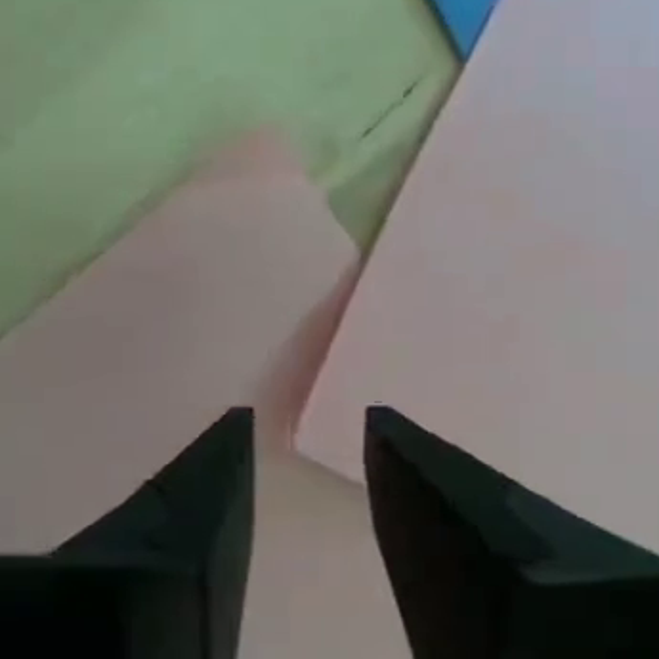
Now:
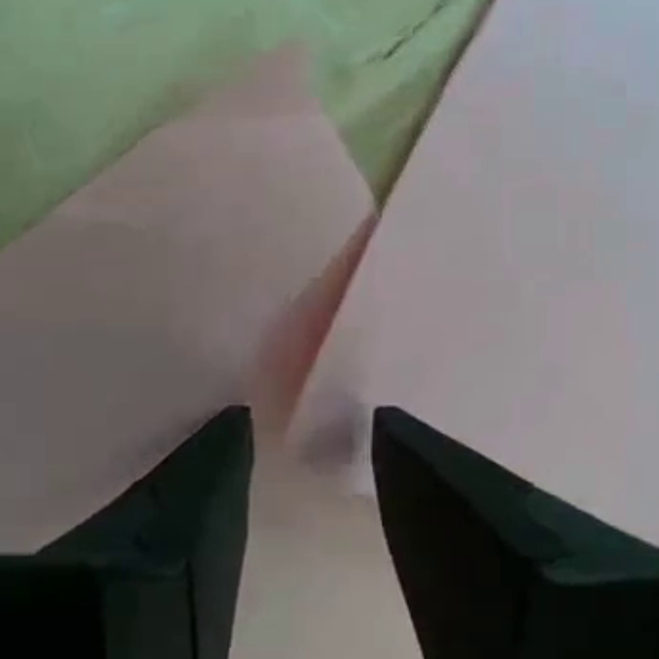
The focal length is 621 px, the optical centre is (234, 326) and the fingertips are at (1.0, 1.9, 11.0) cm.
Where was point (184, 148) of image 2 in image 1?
[195, 212]
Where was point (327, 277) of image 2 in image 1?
[320, 311]
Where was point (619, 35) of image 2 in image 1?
[578, 99]
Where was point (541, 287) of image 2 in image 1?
[523, 315]
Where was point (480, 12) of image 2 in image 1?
[445, 92]
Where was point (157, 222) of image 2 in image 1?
[176, 269]
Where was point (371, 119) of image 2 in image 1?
[352, 186]
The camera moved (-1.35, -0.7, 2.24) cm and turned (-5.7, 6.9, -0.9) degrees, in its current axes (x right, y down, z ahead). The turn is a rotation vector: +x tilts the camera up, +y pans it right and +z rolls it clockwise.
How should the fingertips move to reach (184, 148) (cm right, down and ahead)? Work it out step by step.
Same point in image 1: (195, 212)
Lens distortion: small
With the camera's turn undone = (195, 212) rotated by (5.7, -6.9, 0.9) degrees = (119, 143)
Shift in x = 119 − 184 = -65 px
Pixels from centre = 119 − 234 = -115 px
Depth = (focal length × move right − pixels from centre × move ahead) ÷ shift = (621 × (-1.35) − (-115) × 2.24) ÷ (-65) = (-838.35 − (-257.6)) ÷ (-65) = -580.75 ÷ (-65) = 8.9 cm
Right of the camera = (x − centre x) × depth ÷ focal length = (184 − 234) × 8.9 ÷ 621 = -0.7 cm
Down from the camera = (y − centre y) × depth ÷ focal length = (148 − 326) × 8.9 ÷ 621 = -2.6 cm
From the fingertips = (right, down, depth) − fingertips = (-0.7, -2.6, 8.9) − (1.0, 1.9, 11.0) = (-1.7, -4.5, -2.1) cm
Between the fingers? no
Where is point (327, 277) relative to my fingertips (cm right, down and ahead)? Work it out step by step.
Same point in image 1: (320, 311)
Lens distortion: small
With the camera's turn undone = (320, 311) rotated by (5.7, -6.9, 0.9) degrees = (246, 250)
Shift in x = 246 − 327 = -81 px
Pixels from centre = 246 − 234 = 12 px
Depth = (focal length × move right − pixels from centre × move ahead) ÷ shift = (621 × (-1.35) − 12 × 2.24) ÷ (-81) = (-838.35 − 26.88) ÷ (-81) = -865.23 ÷ (-81) = 10.7 cm
Right of the camera = (x − centre x) × depth ÷ focal length = (327 − 234) × 10.7 ÷ 621 = 1.6 cm
Down from the camera = (y − centre y) × depth ÷ focal length = (277 − 326) × 10.7 ÷ 621 = -0.8 cm
From the fingertips = (right, down, depth) − fingertips = (1.6, -0.8, 10.7) − (1.0, 1.9, 11.0) = (0.6, -2.7, -0.3) cm
Between the fingers? no
